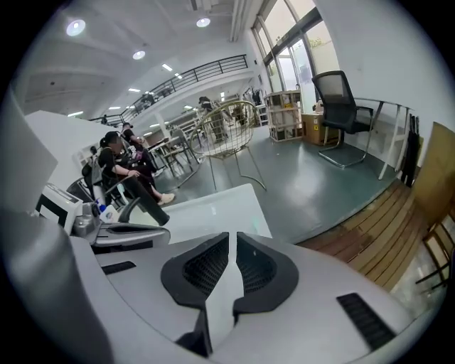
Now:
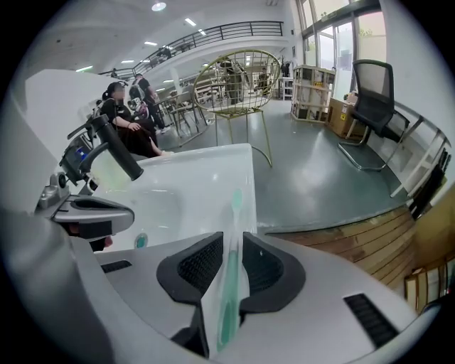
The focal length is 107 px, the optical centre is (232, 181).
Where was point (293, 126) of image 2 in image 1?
[276, 148]
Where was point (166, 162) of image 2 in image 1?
[190, 207]
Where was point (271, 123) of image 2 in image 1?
[256, 151]
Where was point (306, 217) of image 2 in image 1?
[309, 224]
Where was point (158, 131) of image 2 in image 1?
[152, 174]
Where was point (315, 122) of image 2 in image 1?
[293, 139]
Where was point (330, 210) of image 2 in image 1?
[328, 212]
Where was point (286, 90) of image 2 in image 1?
[262, 117]
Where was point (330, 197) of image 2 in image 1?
[324, 201]
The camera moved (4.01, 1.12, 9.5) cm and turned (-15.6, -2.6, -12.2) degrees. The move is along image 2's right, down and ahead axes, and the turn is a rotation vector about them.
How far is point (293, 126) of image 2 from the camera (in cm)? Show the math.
Match in image 1: (276, 148)
Lens distortion: too large to triangulate
Depth: about 136.3 cm
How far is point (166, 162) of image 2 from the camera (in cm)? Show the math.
Match in image 1: (190, 207)
Lens distortion: too large to triangulate
Depth: about 23.9 cm
